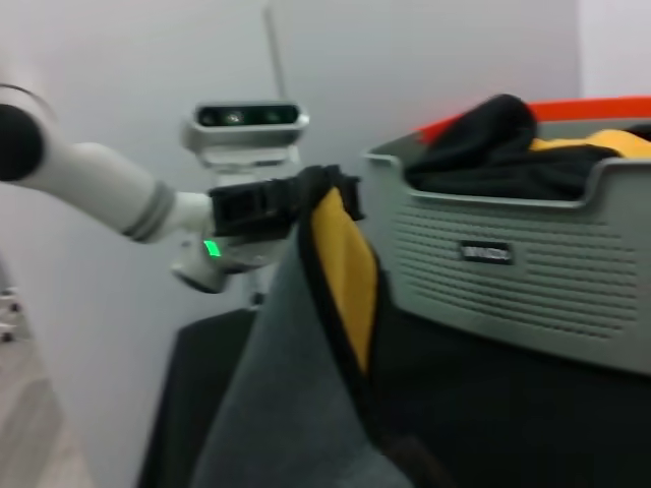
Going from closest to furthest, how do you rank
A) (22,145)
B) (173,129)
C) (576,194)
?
(22,145) < (576,194) < (173,129)

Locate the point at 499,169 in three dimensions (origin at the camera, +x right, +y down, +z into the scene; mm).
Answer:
(151, -69, 556)

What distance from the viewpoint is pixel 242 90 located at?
734mm

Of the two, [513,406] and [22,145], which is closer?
[22,145]

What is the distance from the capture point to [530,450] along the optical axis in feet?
1.556

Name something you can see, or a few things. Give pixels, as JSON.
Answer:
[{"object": "towel", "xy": [296, 386]}]

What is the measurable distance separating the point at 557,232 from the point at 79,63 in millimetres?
529

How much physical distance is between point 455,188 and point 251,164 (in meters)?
0.199

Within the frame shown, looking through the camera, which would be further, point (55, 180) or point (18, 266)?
point (18, 266)

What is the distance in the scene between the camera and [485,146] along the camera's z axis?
23.33 inches

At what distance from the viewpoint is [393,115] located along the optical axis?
798 mm

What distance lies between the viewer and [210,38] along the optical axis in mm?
708

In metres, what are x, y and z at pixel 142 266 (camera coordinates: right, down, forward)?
(-0.236, 0.027, 0.772)

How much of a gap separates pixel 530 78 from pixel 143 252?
563mm

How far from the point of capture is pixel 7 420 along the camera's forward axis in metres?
1.692

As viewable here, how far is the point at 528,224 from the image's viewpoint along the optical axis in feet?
1.740

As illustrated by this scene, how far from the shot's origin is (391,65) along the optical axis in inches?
30.65

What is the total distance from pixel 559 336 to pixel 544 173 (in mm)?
152
